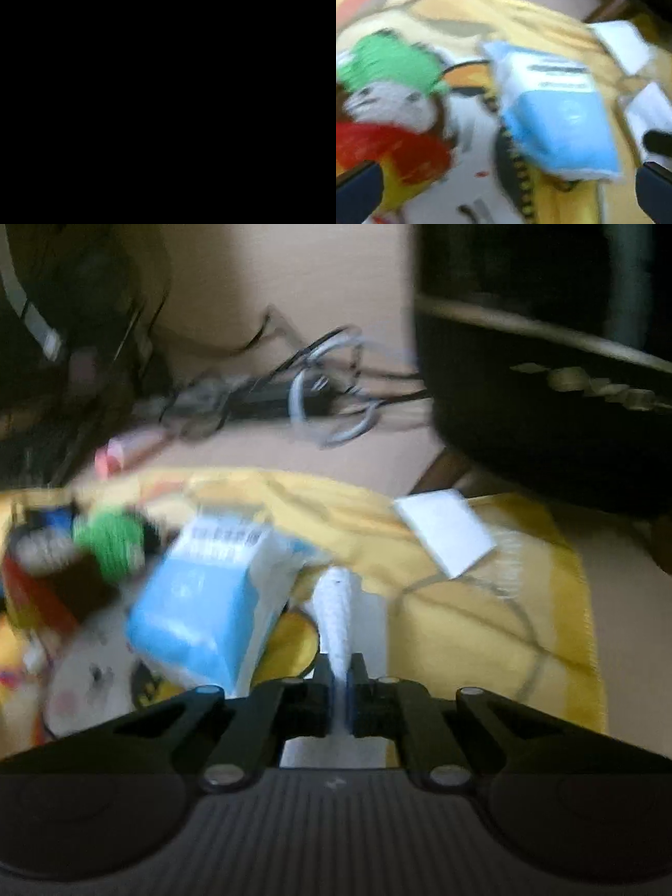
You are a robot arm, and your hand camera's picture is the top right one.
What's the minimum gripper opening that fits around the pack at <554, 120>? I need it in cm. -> 7.4
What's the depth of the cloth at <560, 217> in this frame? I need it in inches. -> 10.2
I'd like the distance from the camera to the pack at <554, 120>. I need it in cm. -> 25.3
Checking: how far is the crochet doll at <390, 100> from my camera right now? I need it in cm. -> 19.5
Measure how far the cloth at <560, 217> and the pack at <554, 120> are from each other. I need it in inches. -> 2.8
